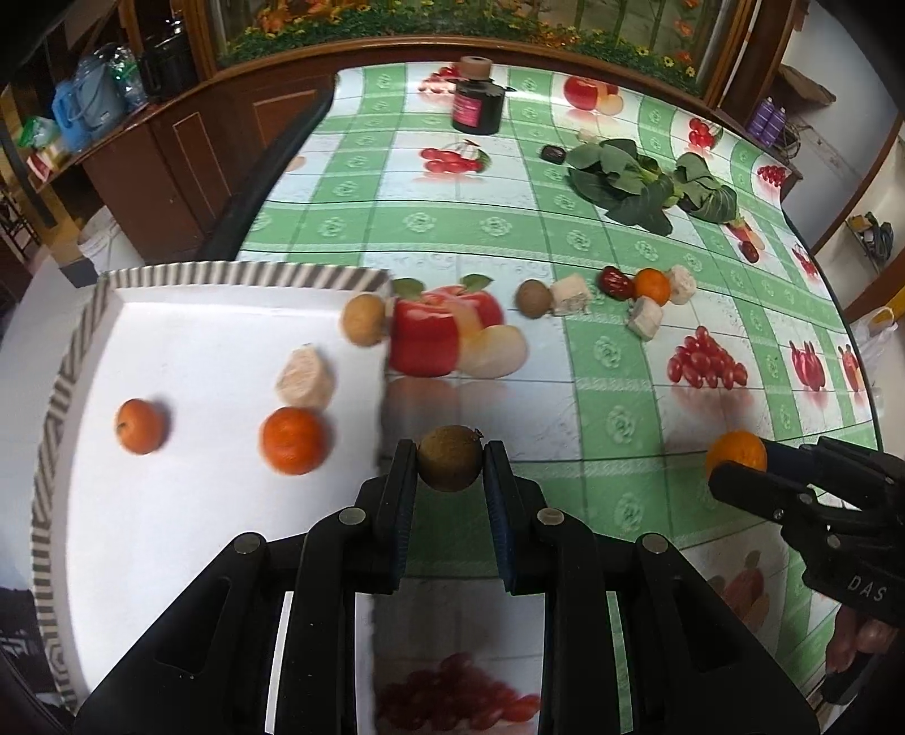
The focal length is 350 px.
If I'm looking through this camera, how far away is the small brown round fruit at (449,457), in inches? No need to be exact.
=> 4 inches
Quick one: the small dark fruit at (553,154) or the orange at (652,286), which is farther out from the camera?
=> The small dark fruit
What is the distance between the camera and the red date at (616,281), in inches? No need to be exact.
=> 9 inches
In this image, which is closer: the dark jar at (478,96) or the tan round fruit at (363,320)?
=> The tan round fruit
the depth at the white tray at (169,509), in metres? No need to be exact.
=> 0.13 metres
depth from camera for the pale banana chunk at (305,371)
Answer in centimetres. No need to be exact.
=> 17 centimetres
